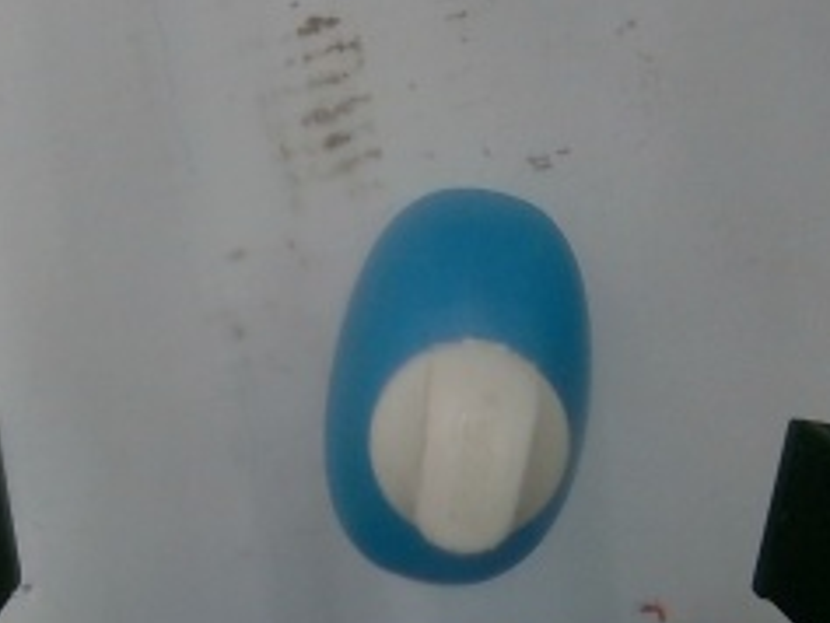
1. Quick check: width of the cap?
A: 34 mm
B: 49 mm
A
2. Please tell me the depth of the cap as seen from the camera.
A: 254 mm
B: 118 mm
B
